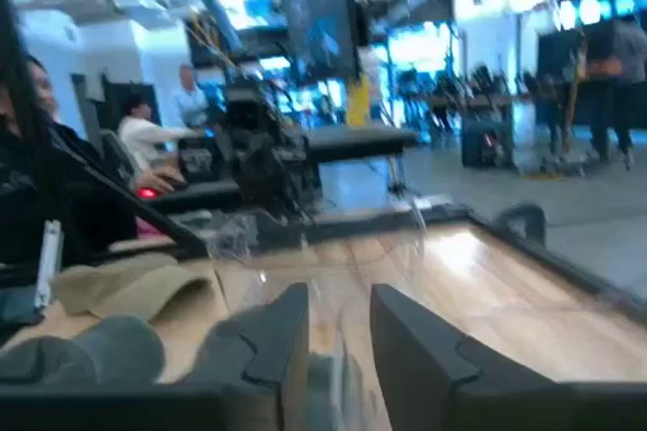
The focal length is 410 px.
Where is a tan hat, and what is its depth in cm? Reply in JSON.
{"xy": [131, 287], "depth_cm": 59.4}
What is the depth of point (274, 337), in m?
0.072
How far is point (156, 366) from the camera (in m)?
0.416
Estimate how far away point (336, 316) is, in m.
0.502
